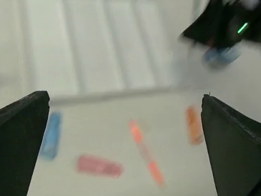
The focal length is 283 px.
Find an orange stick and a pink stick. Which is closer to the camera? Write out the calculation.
Orange stick: at (193, 123), depth ≈ 62.7 cm
Pink stick: at (99, 165), depth ≈ 50.2 cm
Depths: 50.2 < 62.7
Answer: pink stick
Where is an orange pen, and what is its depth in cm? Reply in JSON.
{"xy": [145, 152], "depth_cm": 55.2}
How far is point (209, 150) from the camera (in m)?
0.131
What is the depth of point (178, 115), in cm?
62.2
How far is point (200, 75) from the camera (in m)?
0.698
